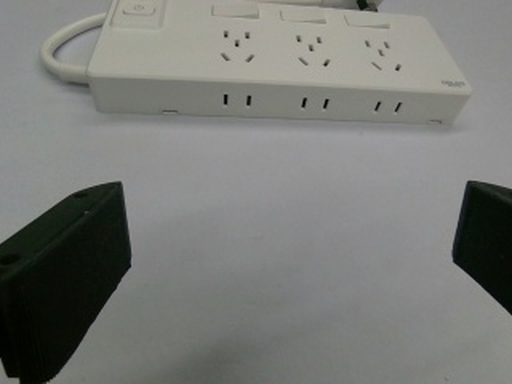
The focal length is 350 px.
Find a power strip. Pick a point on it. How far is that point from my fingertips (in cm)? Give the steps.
Where the fingertips would meet: at (299, 198), depth ≈ 11.2 cm
Power strip: at (208, 58), depth ≈ 19.2 cm
Ahead = object depth - fingertip depth = 19.2 - 11.2 = 8.0 cm
Right of the fingertips ≈ -4.3 cm
Down from the fingertips ≈ -7.6 cm
Straight-line distance = √(ahead² + right² + down²) = √(8.0² + (-4.3)² + (-7.6)²) = 11.8 cm
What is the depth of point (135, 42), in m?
0.193
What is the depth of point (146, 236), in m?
0.153
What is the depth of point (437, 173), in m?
0.197
